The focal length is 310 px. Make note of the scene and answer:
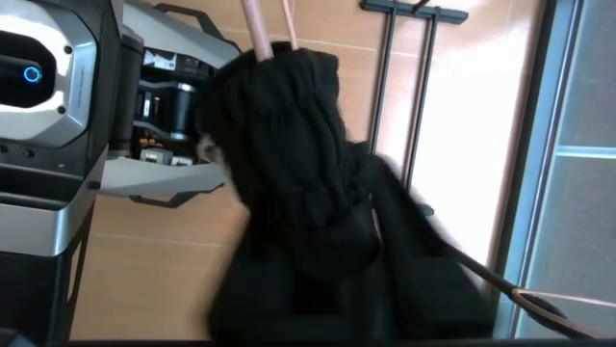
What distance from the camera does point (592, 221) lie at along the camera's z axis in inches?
39.60

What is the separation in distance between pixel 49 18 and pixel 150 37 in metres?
0.65

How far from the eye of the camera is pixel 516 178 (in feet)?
4.05

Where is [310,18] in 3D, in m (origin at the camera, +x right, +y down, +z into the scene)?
(0.008, -0.564, 1.146)

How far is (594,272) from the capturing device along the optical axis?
97.9 centimetres

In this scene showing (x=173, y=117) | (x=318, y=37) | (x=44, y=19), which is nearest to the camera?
(x=44, y=19)

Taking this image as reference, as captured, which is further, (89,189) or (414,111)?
(414,111)

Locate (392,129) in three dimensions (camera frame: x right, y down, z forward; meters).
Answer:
(0.326, -0.161, 1.205)

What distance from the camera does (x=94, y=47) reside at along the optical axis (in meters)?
0.32

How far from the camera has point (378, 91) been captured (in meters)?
1.18

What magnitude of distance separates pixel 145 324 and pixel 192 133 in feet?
2.84

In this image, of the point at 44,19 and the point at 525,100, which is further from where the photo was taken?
the point at 525,100

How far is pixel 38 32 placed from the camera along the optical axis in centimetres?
30.5

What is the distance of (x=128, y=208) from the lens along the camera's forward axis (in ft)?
3.94

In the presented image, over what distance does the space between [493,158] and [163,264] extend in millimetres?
1397

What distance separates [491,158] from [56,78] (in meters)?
1.36

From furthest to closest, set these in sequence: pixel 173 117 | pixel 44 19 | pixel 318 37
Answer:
pixel 318 37 → pixel 173 117 → pixel 44 19

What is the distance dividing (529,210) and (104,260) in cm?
171.5

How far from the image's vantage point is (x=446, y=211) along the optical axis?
125.5 cm

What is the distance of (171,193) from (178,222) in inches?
12.04

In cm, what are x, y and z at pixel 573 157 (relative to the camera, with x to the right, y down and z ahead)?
(95.4, -4.7, 110.6)

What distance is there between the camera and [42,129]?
1.042 feet
